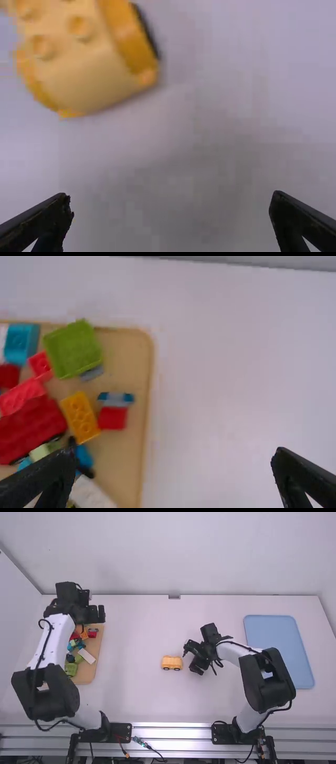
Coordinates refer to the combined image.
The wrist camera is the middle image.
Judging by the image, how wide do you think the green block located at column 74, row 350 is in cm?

Roughly 7 cm

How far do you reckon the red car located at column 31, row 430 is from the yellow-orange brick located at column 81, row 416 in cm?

Roughly 6 cm

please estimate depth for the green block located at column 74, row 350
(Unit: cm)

Roughly 29 cm

